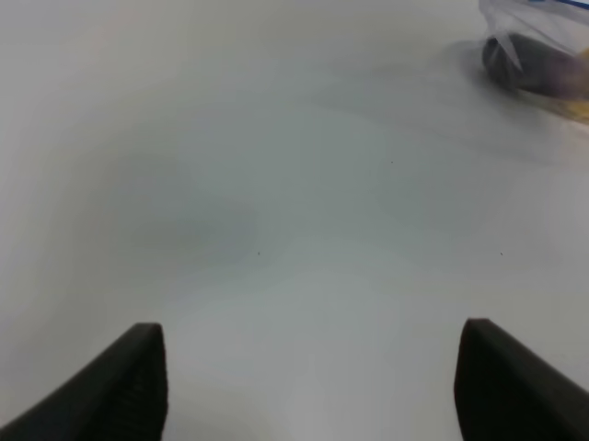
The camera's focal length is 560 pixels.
From the camera, how far is the spot at pixel <200, 330>? Reply in plain English. Roughly 353 mm from the viewpoint.
Give me the depth of the spot at pixel <558, 365>. Reply in plain English. 359 mm, roughly.
How far is the spot at pixel <128, 263> from where the picture was taken? Reply in plain English. 379 mm from the camera.
What distance separates the spot at pixel <121, 283> from the camera? Reply in plain English. 369 mm.
